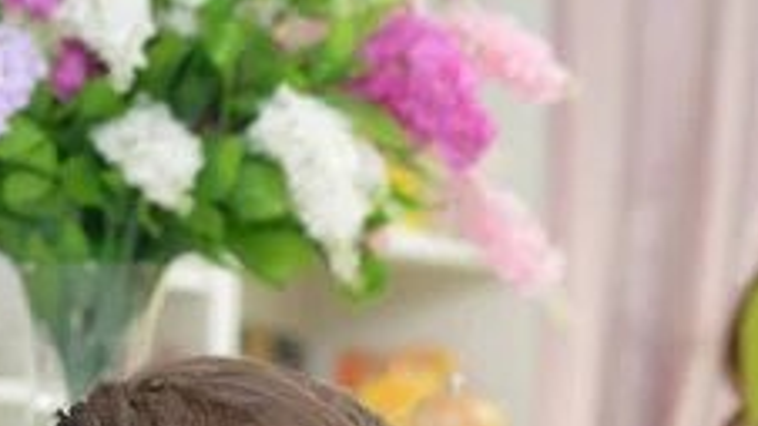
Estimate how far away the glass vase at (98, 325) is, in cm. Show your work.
Endpoints: (66, 263), (66, 407)
Actual size ≈ 10.2 cm
Size in the image = 407 − 263 = 144 px
Focal length ≈ 3110 px
Distance = focal length × actual size ÷ size in the image = 3110 × 10.2 ÷ 144 = 220.3 cm
